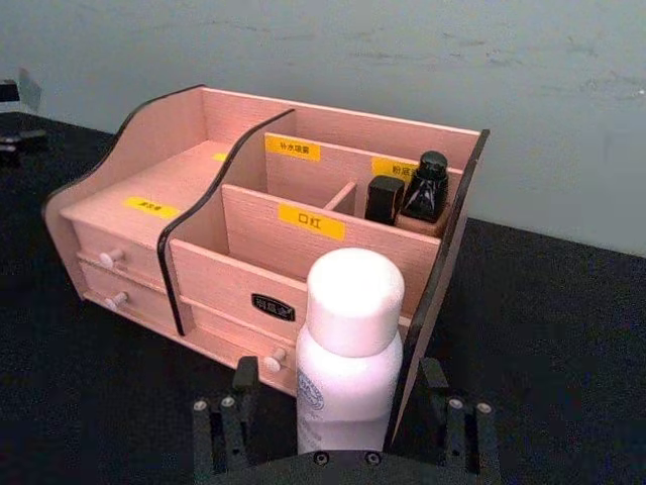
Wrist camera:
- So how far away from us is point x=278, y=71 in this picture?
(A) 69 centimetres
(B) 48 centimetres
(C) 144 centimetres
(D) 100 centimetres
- (B) 48 centimetres
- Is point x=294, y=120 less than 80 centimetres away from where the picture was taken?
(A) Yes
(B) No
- (A) Yes
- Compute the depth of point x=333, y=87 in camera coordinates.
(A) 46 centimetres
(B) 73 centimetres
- (A) 46 centimetres
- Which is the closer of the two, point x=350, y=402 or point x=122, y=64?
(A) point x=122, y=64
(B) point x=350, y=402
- (B) point x=350, y=402
